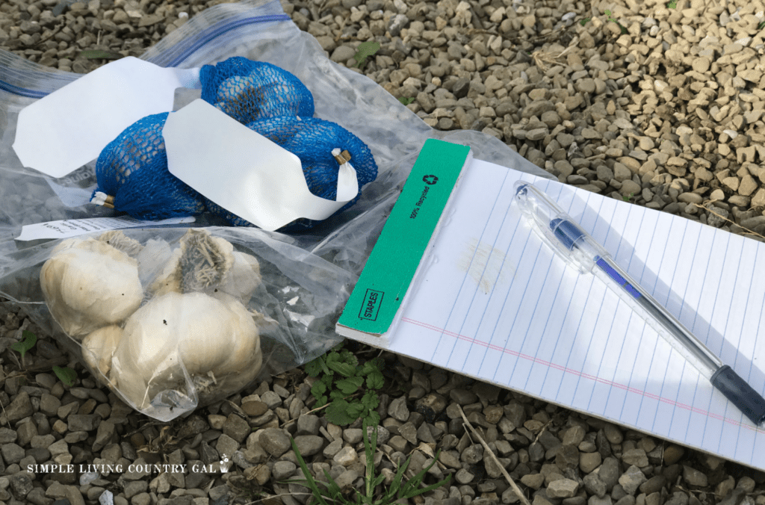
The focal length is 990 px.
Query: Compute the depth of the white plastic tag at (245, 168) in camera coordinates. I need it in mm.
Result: 418
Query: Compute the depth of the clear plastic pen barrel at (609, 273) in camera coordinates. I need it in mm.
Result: 404
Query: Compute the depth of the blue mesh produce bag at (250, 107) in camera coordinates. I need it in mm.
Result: 464
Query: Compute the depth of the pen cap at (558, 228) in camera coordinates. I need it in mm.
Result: 416
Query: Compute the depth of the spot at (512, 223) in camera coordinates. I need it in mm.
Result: 432
